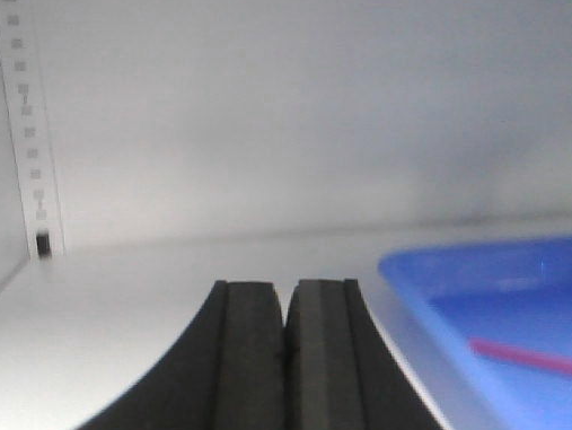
What depth would a depth sensor at the camera report for the spot at 207,264? Answer: 19.0 in
Which is nearer to us in this shot, the spot at 249,296 or the spot at 236,99? Answer: the spot at 249,296
If I'm looking through this camera, how far away is the spot at 143,229? Answer: 21.1 in
does the camera sit more than 11 in from the spot at 334,234
Return a boolean. Answer: true
Check: the spot at 270,68 nearer than 33 in to camera? Return a boolean. Answer: true
